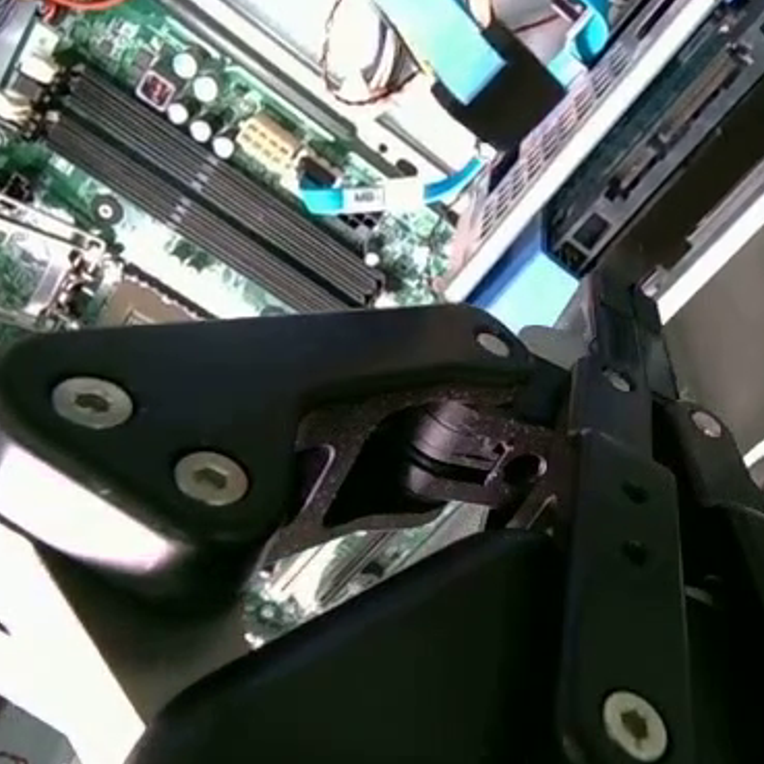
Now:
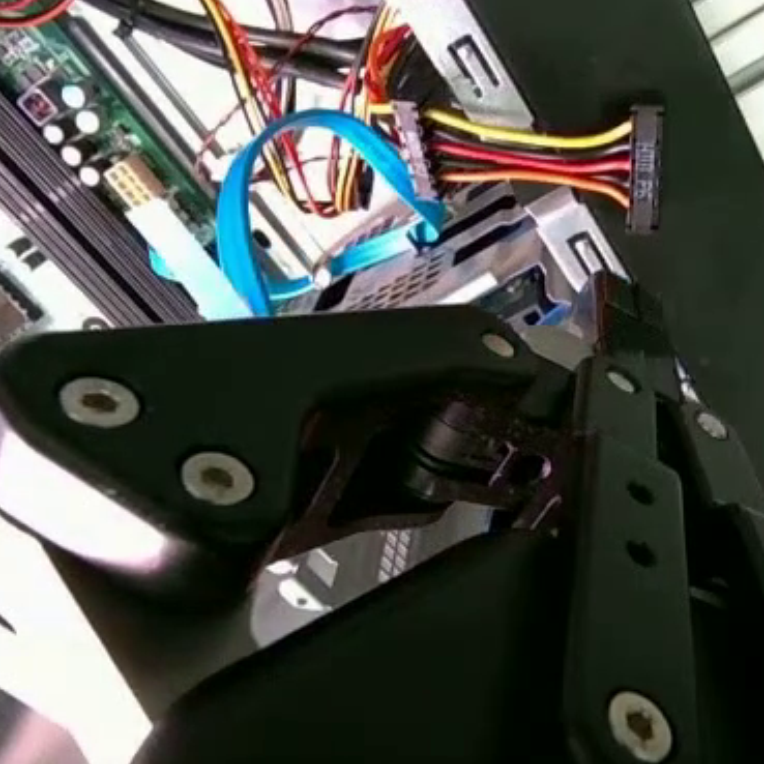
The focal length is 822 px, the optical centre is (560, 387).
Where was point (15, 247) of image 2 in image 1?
[178, 253]
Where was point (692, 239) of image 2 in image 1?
out of view
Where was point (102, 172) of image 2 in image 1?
[234, 139]
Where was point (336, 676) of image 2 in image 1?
on the gripper
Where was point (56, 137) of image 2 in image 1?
[181, 116]
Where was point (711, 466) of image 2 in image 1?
on the gripper
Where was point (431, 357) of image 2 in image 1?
on the gripper
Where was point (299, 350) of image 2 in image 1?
on the gripper
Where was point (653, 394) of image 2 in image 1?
on the gripper
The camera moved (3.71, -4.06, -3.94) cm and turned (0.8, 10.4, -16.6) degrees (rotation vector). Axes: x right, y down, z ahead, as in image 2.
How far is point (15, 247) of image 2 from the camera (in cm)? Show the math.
Same point in image 1: (178, 253)
Lens distortion: too large to triangulate
Estimated depth ~ 33.5 cm
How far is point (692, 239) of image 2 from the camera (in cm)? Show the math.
Same point in image 1: out of view, so can't triangulate
Estimated depth ~ 17.7 cm
